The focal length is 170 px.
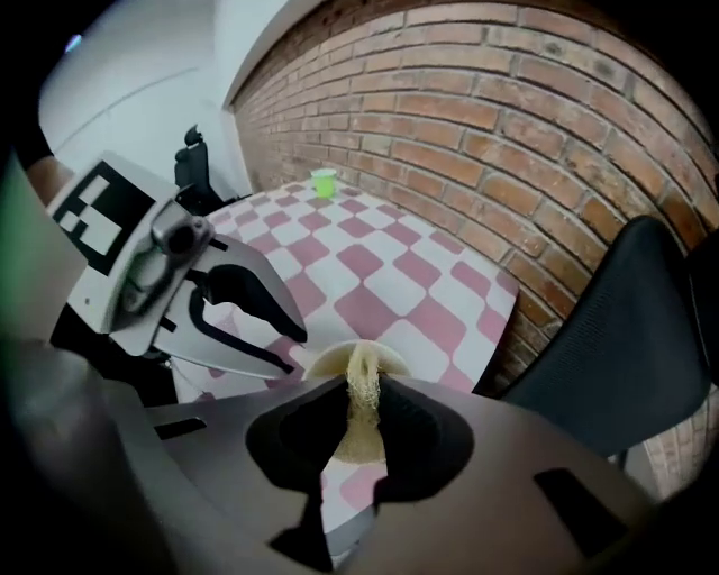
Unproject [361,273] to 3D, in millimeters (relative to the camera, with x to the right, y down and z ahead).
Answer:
(-3, -31, 300)

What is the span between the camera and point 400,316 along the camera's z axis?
0.820 ft

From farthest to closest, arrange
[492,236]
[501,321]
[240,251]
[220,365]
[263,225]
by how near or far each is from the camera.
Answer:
[263,225] → [492,236] → [501,321] → [240,251] → [220,365]

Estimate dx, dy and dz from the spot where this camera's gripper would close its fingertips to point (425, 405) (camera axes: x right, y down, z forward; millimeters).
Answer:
(33, -4, -45)

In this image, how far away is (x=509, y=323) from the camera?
1.175 ft

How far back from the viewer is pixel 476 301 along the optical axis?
0.271 m

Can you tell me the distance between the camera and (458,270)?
31.8 centimetres

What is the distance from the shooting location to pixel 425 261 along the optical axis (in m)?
0.327

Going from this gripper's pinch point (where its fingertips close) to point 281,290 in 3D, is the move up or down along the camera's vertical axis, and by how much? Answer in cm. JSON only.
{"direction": "up", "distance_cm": 5.3}

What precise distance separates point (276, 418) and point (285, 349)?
0.181m

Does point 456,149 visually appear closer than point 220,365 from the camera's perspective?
No

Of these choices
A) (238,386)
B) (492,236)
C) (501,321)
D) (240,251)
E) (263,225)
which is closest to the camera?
(240,251)

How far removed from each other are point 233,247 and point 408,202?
17.45 inches

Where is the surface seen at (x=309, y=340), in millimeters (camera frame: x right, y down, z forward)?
(-73, 69, 221)

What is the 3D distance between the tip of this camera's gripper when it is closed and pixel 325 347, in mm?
120

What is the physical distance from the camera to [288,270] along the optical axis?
11.75 inches

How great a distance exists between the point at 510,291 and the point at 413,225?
0.900ft

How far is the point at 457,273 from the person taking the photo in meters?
0.311

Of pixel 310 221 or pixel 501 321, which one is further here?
pixel 310 221

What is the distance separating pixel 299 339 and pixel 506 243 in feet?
1.365

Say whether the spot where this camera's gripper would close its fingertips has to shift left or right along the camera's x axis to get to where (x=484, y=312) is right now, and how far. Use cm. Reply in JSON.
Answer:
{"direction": "right", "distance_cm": 22.0}

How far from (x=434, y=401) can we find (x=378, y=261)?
10.96 inches

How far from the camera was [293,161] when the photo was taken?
2.509ft

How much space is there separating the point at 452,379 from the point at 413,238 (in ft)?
0.972

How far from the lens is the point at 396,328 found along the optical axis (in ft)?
0.778

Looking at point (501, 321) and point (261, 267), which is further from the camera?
point (501, 321)

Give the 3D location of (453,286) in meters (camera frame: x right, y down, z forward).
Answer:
(0.166, -0.007, 0.289)
